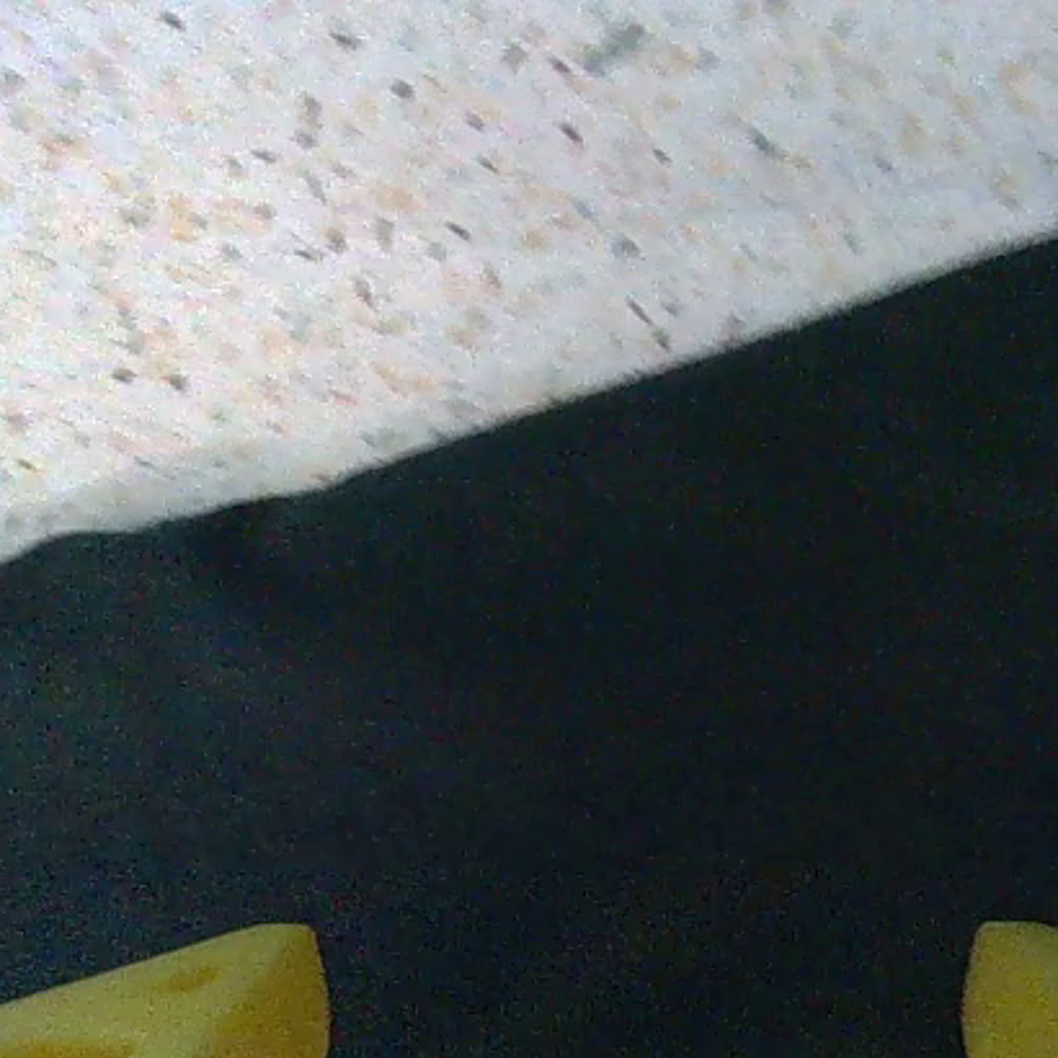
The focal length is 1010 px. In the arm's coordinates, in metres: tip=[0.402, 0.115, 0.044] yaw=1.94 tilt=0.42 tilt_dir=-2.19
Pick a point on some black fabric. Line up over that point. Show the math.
Black fabric: at (643, 721)
Spot straight below the gripper: (697, 871)
Error right in the picture ≈ -0.007 m
Error up in the picture ≈ 0.016 m
Picture right, in the arm's axes = (cos(yaw), sin(yaw)) = (cos(1.94), sin(1.94)) = (-0.361, 0.933)
Picture up, in the arm's axes = (-sin(yaw), cos(yaw)) = (-0.933, -0.361)
Move = error right · picture right + error up · picture up = -0.007 · (-0.361, 0.933) + 0.016 · (-0.933, -0.361) = (-0.012, -0.012) m
Goal = tip + move = (0.402, 0.115) + (-0.012, -0.012) = (0.390, 0.103) m
Length of the move = √((-0.012)² + (-0.012)²) = 0.017 m
Already lined up (within 0.02 m)? 0.017 < 0.02, so yes
